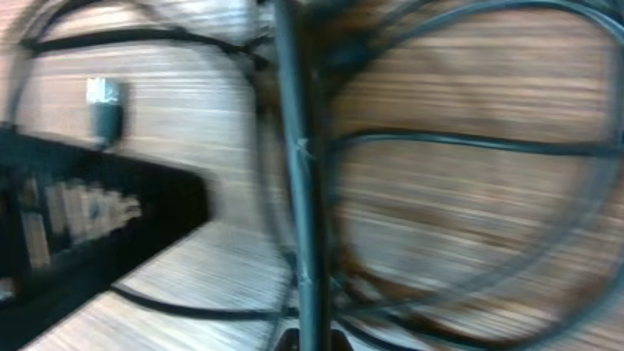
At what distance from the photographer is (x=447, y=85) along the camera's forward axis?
0.465ft

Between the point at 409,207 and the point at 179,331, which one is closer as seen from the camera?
the point at 409,207

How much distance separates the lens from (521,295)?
13.5cm

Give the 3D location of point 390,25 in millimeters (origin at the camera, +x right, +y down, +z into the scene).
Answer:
(25, -49, 151)

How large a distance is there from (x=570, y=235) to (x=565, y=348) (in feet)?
0.107

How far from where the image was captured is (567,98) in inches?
4.88

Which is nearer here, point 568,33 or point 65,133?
point 568,33

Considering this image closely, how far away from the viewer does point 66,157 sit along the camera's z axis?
120 mm

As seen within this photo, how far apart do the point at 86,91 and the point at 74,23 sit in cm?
3.9

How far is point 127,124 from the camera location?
236 millimetres

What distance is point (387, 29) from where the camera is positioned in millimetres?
151

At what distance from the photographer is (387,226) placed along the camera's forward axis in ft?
0.517

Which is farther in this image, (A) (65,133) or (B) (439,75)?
(A) (65,133)

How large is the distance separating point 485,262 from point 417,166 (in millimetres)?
36

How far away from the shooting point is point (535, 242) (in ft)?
0.431

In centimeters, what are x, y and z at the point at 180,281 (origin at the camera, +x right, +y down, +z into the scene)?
(-6.3, 5.1, 22.3)
